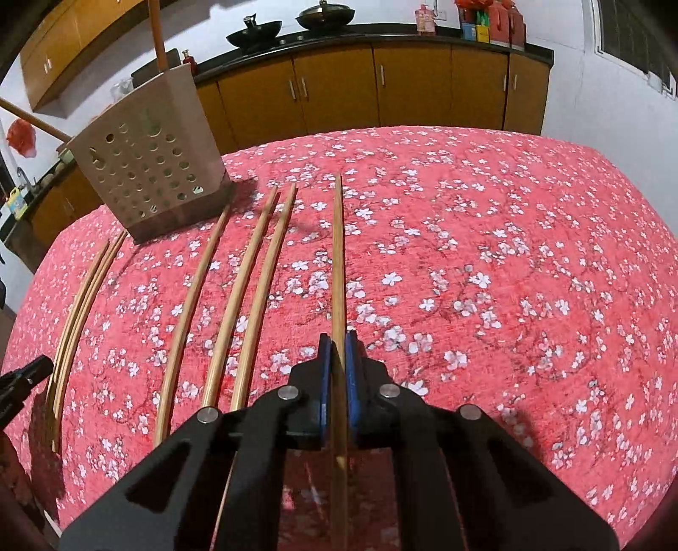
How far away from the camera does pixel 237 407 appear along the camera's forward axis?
0.113 meters

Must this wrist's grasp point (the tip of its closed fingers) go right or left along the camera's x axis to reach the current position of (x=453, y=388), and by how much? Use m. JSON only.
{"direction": "right", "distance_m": 0.054}

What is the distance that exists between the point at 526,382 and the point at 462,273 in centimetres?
7.7

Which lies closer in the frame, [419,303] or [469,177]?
[419,303]

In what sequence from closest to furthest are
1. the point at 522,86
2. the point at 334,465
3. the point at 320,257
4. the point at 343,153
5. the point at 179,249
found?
the point at 334,465 → the point at 320,257 → the point at 179,249 → the point at 343,153 → the point at 522,86

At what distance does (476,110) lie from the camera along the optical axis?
111.8cm

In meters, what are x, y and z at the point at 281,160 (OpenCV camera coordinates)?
(-0.065, -0.132, 0.275)

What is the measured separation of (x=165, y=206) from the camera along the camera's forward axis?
204 millimetres

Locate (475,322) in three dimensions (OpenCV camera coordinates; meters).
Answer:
(0.074, 0.026, 0.127)

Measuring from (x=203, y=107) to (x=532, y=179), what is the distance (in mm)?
1393

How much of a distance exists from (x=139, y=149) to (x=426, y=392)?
0.265 metres

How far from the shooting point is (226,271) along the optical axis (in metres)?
0.175

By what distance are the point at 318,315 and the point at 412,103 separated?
4.564ft

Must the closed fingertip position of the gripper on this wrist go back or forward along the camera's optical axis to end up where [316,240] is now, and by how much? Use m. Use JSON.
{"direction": "forward", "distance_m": 0.053}

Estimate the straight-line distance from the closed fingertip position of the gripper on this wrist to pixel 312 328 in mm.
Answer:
20

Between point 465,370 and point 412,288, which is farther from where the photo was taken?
point 412,288

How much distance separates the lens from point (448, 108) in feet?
3.688

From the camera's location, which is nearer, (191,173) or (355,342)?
(355,342)

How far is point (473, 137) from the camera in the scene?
10.93 inches

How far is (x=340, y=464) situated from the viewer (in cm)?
9.2

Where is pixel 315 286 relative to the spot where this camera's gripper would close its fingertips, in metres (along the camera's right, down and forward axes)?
(-0.015, -0.030, 0.028)

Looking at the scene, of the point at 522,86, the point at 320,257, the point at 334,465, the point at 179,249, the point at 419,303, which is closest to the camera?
the point at 334,465

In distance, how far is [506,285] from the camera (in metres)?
0.137

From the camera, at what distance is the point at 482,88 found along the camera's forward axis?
1003mm

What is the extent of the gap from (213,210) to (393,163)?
0.181 metres

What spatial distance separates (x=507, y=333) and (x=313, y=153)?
0.262m

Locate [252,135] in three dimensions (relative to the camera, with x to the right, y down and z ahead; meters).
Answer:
(-0.445, -0.727, 1.169)
